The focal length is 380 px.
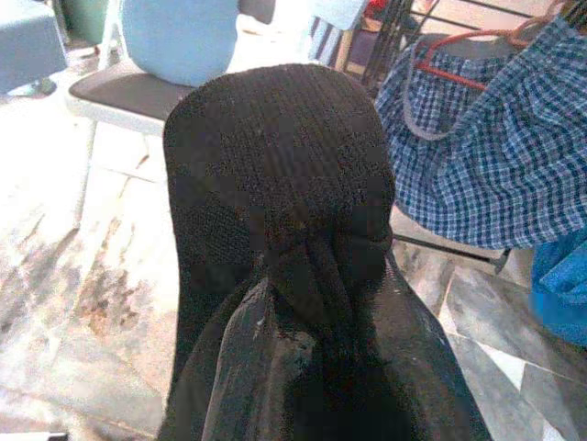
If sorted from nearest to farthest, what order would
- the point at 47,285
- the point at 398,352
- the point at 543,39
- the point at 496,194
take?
the point at 398,352 → the point at 543,39 → the point at 496,194 → the point at 47,285

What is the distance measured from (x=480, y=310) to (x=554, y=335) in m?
0.224

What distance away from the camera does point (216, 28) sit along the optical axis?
86.0 centimetres

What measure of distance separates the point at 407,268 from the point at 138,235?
31.84 inches

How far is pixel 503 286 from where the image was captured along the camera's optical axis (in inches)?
47.31

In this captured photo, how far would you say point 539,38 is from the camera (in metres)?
0.512

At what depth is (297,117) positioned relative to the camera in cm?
6.5

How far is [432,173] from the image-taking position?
687 mm

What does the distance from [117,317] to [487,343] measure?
96.5cm

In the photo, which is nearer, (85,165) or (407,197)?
(407,197)

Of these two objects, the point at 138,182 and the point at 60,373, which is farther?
the point at 138,182

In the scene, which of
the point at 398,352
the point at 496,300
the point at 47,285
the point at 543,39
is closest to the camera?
the point at 398,352

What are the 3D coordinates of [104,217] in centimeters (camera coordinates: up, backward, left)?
(1.7, -103.9, 53.4)

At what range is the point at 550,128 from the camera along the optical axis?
0.549m

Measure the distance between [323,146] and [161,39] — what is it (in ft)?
3.160

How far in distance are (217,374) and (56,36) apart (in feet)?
1.016

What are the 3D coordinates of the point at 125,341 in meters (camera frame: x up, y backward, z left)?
(-0.257, -0.812, 0.370)

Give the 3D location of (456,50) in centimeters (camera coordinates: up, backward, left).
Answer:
(28.6, -61.2, -26.7)

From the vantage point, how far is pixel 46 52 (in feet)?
0.876

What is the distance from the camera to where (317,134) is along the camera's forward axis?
0.209ft

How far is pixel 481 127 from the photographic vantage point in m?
0.601

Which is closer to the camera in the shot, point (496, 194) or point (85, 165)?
point (496, 194)

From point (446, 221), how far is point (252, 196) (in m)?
0.710
